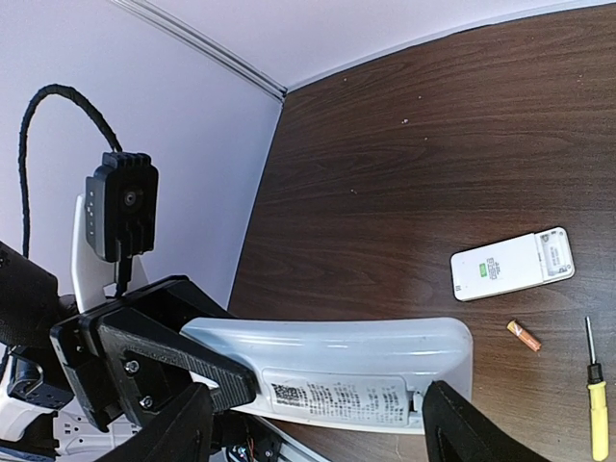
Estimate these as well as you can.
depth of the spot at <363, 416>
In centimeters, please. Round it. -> Approx. 10 cm.
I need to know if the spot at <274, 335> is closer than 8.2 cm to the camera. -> No.
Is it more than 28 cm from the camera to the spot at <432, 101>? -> Yes.
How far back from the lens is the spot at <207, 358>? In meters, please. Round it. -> Approx. 0.12 m.
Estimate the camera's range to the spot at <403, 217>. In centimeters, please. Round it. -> Approx. 44 cm.
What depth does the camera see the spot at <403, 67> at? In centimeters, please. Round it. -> Approx. 52 cm.
